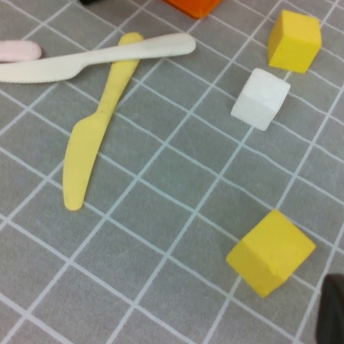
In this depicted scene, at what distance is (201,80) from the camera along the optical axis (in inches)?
15.58

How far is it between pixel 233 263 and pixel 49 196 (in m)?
0.13

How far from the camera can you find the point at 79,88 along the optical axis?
36.3cm

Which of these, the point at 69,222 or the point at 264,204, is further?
the point at 264,204

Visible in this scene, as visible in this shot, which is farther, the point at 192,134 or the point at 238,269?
the point at 192,134

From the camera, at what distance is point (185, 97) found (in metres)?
0.38

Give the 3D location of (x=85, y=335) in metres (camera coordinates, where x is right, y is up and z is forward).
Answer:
(-0.050, -0.094, 0.266)

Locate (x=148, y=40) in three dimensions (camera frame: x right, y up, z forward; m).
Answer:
(-0.019, 0.111, 0.397)

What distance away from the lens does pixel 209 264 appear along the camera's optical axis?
30.5cm

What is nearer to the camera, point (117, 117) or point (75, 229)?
point (75, 229)

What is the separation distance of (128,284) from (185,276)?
0.04 meters

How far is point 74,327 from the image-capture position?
26.6 cm

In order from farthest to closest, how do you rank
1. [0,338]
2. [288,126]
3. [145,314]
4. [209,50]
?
[209,50] > [288,126] > [145,314] > [0,338]

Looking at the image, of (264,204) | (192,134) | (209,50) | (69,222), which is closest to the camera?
(69,222)

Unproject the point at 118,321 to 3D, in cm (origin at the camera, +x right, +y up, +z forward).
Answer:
(-3.1, -8.8, 27.3)

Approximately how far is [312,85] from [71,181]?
0.24 metres

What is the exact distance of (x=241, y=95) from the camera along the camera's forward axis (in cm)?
36.5

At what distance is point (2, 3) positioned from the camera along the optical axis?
395 mm

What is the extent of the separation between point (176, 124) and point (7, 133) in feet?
0.41

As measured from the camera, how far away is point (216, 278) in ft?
0.99

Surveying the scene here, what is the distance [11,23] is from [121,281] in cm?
23.4

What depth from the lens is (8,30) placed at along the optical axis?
38.0 cm

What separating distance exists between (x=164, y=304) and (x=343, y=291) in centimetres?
19.4
